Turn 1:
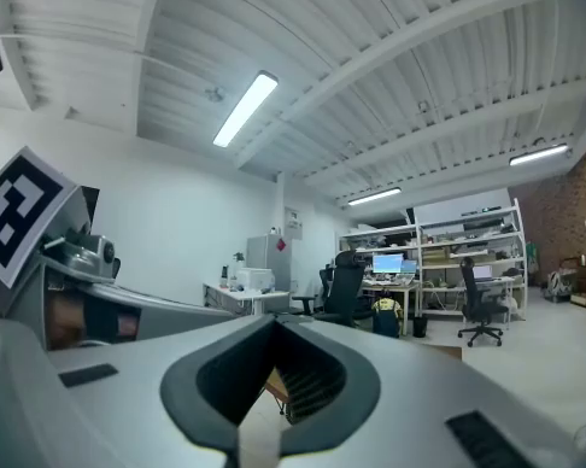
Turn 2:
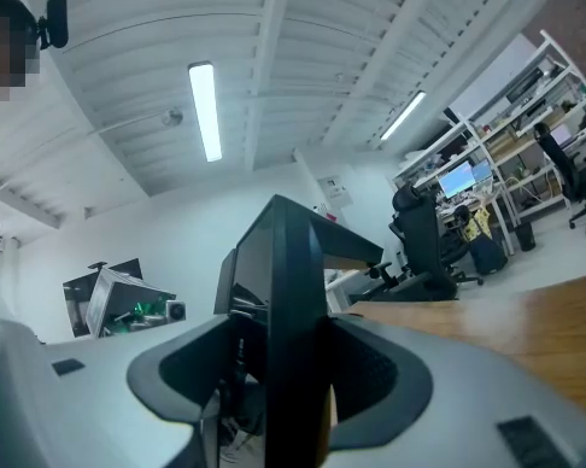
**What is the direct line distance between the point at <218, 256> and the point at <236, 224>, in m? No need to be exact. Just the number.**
0.5

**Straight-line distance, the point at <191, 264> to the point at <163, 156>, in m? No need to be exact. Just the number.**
1.6

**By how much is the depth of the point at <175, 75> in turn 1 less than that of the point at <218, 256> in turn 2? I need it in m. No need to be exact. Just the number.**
1.1

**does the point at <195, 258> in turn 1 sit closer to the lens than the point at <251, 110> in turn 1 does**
No

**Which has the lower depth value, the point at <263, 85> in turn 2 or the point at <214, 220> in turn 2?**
point at <263, 85> in turn 2

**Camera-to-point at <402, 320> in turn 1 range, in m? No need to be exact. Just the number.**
2.4

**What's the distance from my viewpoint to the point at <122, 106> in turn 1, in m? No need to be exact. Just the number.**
1.5

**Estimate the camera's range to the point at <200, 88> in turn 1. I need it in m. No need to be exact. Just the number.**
1.6

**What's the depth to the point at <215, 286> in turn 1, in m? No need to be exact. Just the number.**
2.2

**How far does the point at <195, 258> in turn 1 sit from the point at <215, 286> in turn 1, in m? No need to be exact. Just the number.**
0.5

